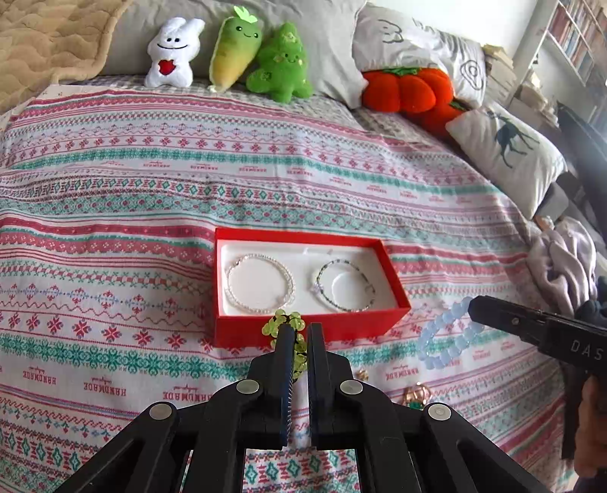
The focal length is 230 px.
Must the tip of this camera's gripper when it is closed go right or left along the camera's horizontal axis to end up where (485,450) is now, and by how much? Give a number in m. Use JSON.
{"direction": "right", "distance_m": 0.046}

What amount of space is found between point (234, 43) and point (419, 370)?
69.5cm

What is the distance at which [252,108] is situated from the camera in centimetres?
45.5

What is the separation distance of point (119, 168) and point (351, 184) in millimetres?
364

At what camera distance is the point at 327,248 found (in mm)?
293

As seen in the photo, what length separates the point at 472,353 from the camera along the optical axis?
0.305 meters

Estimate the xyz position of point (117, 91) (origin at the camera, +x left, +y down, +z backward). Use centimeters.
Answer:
(34.4, -30.2, -36.1)

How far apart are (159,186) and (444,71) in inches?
39.99

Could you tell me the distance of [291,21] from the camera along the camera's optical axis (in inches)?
21.05

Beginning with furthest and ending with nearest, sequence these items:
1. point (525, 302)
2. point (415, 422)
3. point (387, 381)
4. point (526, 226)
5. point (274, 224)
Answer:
1. point (526, 226)
2. point (525, 302)
3. point (274, 224)
4. point (387, 381)
5. point (415, 422)

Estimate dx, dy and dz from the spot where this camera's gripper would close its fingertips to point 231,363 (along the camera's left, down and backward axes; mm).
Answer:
(63, 61, -96)

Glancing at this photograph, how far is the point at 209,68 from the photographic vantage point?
0.506 meters

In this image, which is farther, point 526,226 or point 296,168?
point 526,226

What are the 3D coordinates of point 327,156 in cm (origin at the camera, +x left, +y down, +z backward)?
(-4.2, -17.1, -46.0)

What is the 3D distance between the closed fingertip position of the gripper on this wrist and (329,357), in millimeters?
34

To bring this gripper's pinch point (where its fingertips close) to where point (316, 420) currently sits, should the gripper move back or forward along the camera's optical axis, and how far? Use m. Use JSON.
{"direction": "back", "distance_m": 0.062}

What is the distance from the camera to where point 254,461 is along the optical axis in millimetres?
173

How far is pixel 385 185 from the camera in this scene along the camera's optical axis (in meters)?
0.479

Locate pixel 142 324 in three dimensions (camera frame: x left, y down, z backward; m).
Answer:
(0.141, 0.061, -0.209)

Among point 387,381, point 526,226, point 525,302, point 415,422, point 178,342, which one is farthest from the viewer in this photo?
point 526,226

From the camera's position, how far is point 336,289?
0.273 m

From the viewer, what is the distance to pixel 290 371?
3.45 inches

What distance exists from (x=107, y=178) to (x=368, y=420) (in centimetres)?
37.5

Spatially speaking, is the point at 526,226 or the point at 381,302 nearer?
the point at 381,302

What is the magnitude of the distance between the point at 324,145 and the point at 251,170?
15.2 centimetres

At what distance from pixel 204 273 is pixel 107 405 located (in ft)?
0.539
